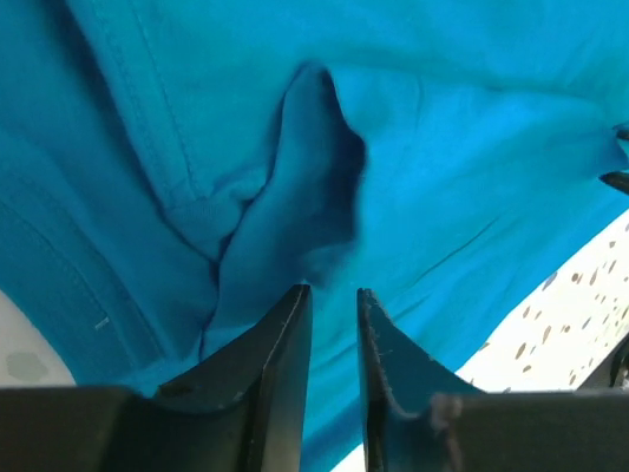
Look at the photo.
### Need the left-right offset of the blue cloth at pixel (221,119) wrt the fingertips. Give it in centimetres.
left by 2.6

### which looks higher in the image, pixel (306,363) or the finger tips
the finger tips

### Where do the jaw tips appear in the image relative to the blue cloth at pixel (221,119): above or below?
below

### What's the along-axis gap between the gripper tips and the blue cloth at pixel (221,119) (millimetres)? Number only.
16

